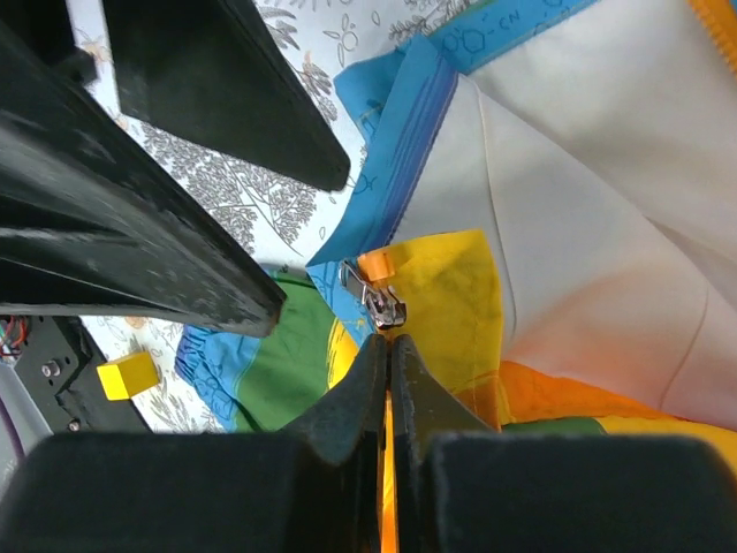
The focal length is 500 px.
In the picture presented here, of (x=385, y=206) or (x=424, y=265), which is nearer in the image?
(x=424, y=265)

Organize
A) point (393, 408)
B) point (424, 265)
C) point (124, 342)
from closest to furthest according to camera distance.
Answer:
1. point (393, 408)
2. point (424, 265)
3. point (124, 342)

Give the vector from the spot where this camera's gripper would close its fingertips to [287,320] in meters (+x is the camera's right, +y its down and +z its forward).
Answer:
(-0.052, 0.005, 0.133)

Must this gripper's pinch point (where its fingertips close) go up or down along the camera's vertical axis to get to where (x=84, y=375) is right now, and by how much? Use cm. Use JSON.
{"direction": "down", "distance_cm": 5.9}

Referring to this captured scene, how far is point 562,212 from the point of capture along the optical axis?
0.184 metres

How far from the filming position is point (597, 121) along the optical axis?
184 mm

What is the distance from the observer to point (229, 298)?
0.363 feet

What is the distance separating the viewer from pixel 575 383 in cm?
18.8

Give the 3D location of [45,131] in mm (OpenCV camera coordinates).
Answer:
(-53, -24, 84)

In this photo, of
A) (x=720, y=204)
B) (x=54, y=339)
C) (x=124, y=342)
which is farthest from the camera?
(x=54, y=339)

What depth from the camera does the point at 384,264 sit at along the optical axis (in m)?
0.143

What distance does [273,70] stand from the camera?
136 millimetres

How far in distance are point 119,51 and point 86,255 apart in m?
0.070

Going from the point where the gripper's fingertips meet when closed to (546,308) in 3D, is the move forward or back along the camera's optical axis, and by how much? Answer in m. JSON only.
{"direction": "forward", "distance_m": 0.038}

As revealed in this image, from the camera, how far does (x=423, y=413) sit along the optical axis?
8.6cm

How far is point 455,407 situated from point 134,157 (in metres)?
0.076

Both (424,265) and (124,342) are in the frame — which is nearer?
(424,265)

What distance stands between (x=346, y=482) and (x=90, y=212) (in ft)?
0.264

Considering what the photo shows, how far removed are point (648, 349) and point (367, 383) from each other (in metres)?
0.129

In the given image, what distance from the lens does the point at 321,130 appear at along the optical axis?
0.147m

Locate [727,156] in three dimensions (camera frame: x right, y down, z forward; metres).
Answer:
(0.125, -0.042, 0.166)

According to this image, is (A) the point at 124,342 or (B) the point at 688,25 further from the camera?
(A) the point at 124,342

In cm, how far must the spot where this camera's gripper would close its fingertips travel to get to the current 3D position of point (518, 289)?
6.6

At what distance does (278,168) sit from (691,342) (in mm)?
156

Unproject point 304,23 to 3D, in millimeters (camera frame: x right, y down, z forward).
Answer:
(-30, -120, 238)

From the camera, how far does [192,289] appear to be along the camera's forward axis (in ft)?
0.363
